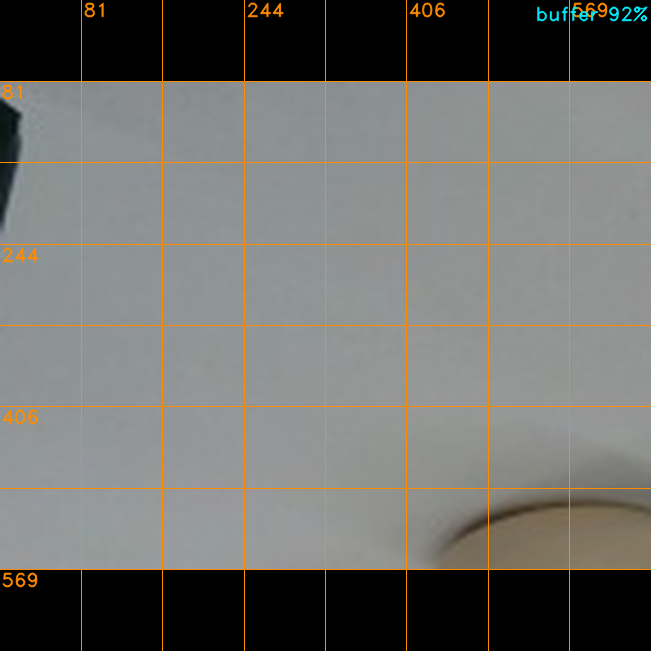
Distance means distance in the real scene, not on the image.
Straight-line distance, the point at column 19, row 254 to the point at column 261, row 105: 0.072 metres.
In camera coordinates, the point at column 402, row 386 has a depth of 0.271 metres.
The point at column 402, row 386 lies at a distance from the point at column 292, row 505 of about 0.085 metres.
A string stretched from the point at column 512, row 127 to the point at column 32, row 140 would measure 0.091 metres.
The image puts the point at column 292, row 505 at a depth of 0.337 metres.
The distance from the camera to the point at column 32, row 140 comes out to 0.198 metres.
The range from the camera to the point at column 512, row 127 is 0.186 metres.
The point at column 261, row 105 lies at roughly 0.186 metres from the camera.
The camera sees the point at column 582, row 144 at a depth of 0.188 metres.
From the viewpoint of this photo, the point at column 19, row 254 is 0.228 metres away.
